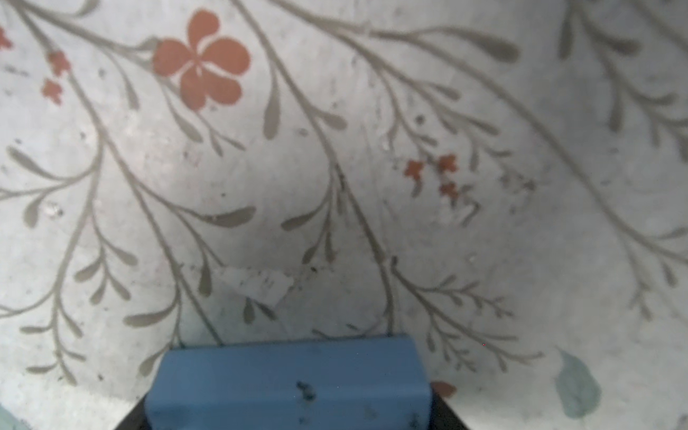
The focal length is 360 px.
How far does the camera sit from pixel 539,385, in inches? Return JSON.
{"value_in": 4.0}

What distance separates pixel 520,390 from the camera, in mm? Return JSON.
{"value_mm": 103}

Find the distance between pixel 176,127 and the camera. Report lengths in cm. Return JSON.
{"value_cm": 6.1}

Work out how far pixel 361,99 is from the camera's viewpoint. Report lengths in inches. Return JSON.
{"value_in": 2.5}

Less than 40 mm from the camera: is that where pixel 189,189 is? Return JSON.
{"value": false}

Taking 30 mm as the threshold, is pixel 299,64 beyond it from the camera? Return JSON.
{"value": true}

